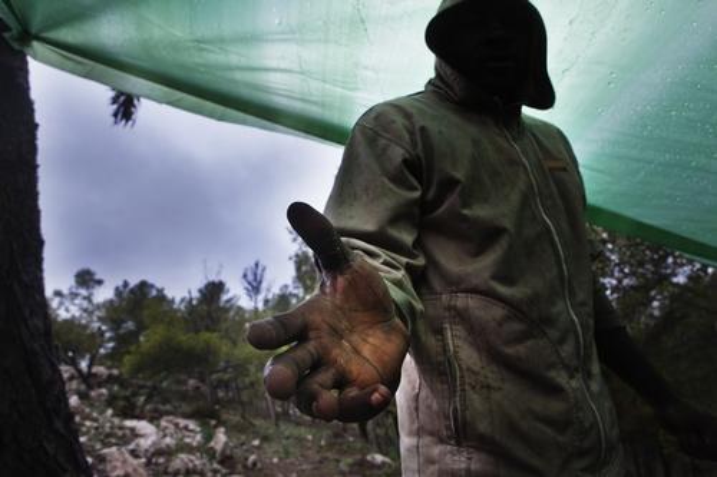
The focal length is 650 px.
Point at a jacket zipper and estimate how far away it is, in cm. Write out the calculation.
Location: (565, 291)
Edge pixels: (502, 128), (602, 460)
Apparent size = sqrt((602 - 502)^2 + (460 - 128)^2) = 347 px
Physical size: about 55.8 cm
Depth = focal length * physical size / apparent size = 650 * 55.8 / 347 = 104.5 cm
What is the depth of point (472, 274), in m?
0.976
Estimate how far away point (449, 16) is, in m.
1.171
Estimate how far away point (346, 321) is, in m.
0.729
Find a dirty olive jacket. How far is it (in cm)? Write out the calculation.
Location: (481, 284)
Edge pixels: (438, 63), (538, 473)
Apparent size = sqrt((538 - 438)^2 + (473 - 63)^2) = 422 px
Physical size: about 63.9 cm
Depth = focal length * physical size / apparent size = 650 * 63.9 / 422 = 98.4 cm
